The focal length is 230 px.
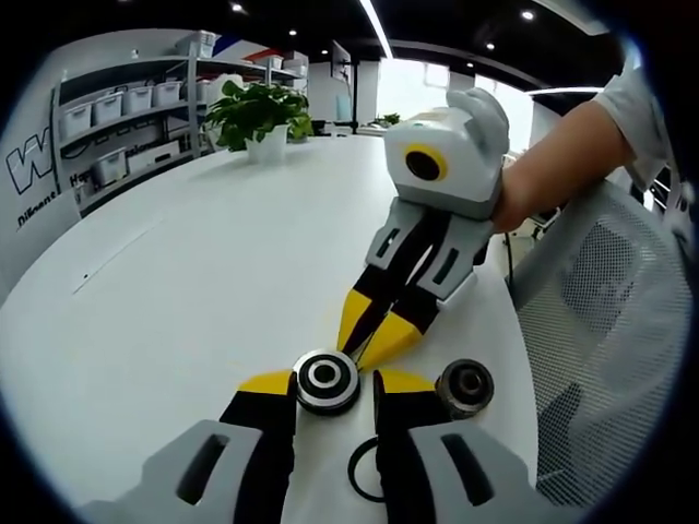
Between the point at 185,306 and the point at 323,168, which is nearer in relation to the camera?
the point at 185,306

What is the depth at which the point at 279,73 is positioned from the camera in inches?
107.31

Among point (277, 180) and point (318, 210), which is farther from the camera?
point (277, 180)

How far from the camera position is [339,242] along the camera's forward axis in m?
0.285

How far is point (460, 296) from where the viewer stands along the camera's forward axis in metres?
0.131

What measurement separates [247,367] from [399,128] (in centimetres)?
18.8

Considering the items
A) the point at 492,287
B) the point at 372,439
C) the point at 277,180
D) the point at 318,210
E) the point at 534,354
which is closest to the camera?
the point at 372,439

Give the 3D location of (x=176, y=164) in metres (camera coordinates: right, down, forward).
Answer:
(-1.908, -1.156, 1.925)

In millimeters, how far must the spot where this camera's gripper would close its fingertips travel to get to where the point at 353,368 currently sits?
19

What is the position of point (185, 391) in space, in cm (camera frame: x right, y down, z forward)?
(-11.5, 9.0, 11.9)

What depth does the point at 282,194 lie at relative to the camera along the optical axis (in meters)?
0.421

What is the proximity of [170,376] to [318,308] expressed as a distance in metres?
0.140

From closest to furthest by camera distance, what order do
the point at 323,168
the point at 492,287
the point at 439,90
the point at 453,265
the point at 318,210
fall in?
the point at 453,265, the point at 492,287, the point at 318,210, the point at 323,168, the point at 439,90

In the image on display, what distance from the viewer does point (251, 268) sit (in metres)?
0.238

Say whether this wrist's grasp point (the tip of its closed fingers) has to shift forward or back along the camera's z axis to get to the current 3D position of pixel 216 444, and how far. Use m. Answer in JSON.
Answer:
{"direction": "back", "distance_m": 0.071}

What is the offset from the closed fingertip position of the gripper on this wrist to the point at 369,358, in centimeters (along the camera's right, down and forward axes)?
(1.3, 0.1, 2.5)

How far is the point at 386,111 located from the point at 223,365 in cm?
575.4

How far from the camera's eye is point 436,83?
374.8 centimetres

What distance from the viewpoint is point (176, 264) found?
0.235m

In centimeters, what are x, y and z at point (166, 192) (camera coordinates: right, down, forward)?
(-50.9, -21.0, 49.3)

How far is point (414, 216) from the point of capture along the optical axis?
16.6cm

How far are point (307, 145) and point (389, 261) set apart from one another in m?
1.056

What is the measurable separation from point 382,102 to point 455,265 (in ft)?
18.800

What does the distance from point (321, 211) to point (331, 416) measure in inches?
11.81

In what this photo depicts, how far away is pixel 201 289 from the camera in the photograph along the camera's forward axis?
0.205 m

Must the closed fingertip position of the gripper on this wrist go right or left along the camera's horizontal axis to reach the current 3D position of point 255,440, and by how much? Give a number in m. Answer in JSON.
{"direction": "left", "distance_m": 0.029}

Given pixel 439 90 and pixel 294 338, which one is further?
pixel 439 90
